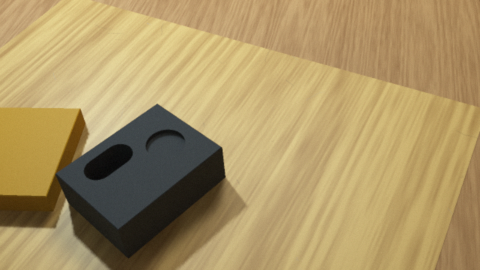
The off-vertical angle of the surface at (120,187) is 90 deg.
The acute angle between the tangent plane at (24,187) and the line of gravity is 90 deg.
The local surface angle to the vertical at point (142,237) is 0 deg.
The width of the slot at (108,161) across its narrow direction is 1.9 centimeters.
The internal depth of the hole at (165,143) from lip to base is 0.3 centimeters.
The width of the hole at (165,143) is 2.6 centimeters.
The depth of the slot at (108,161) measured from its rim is 2.0 centimeters.
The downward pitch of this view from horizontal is 46 deg.
